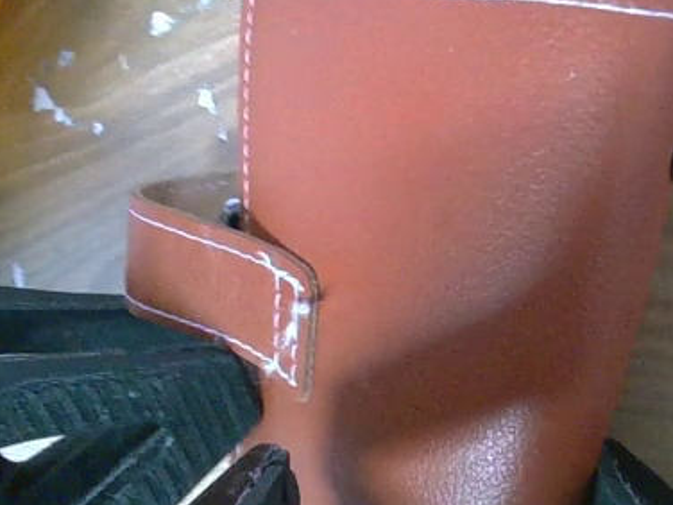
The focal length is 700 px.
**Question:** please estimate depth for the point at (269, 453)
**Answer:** Around 4 in

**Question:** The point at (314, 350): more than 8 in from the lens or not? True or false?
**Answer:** False

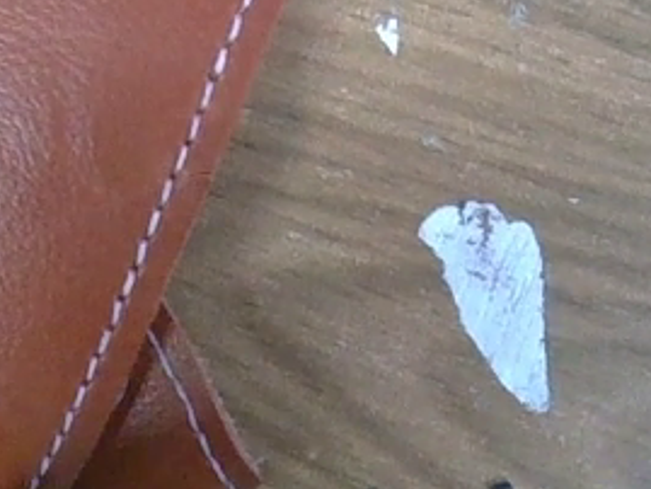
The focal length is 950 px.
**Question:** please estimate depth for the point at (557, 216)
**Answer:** Around 4 in

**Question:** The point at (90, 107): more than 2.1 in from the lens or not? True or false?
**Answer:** True

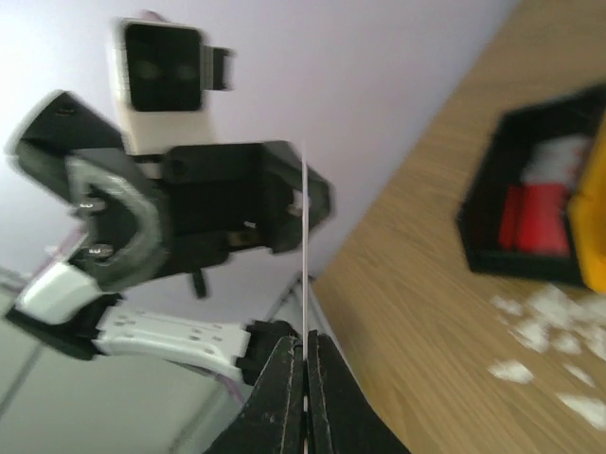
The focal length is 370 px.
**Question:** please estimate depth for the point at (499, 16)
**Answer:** Around 28 in

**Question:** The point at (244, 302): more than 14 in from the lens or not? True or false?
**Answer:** True

